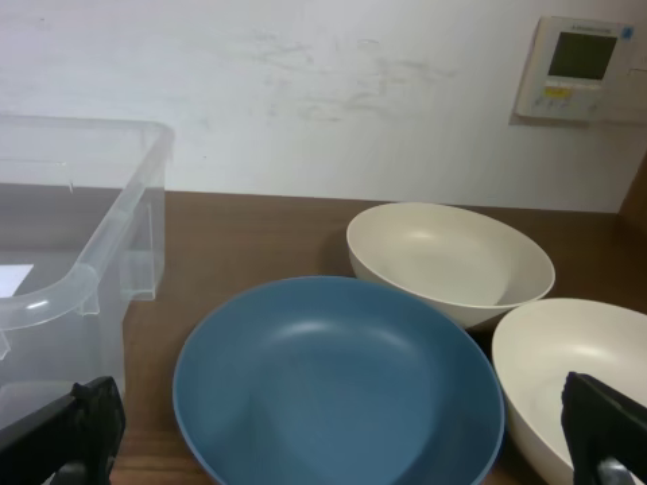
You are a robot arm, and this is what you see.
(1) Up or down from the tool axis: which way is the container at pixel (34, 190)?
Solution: down
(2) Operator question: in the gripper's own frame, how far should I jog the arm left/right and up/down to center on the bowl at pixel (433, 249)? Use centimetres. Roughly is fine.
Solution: 12 cm to the right and 15 cm down
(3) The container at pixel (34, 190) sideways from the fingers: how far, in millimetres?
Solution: 276 mm to the left
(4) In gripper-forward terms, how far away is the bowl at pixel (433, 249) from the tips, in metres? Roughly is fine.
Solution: approximately 0.39 m
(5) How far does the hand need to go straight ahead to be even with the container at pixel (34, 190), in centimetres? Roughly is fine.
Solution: approximately 31 cm
